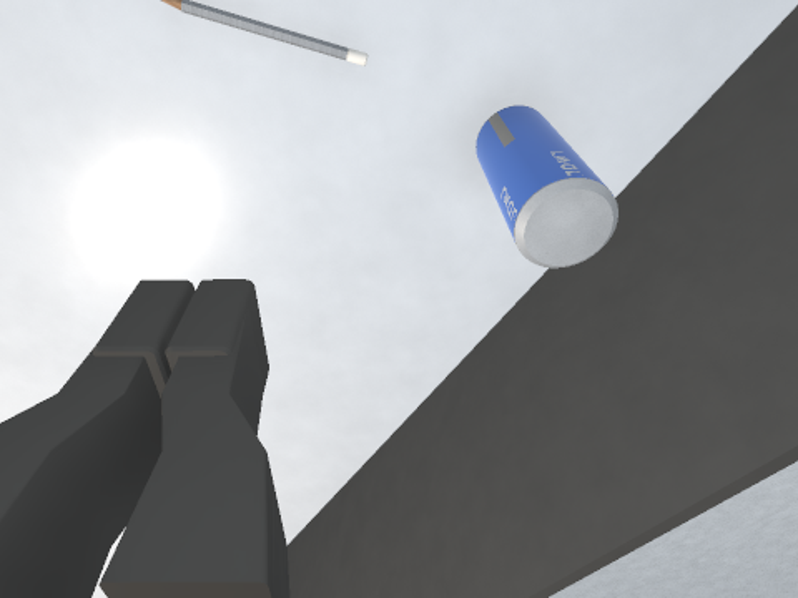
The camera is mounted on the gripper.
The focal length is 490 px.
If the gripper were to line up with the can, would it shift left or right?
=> right
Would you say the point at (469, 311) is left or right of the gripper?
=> right
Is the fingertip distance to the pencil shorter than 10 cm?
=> no
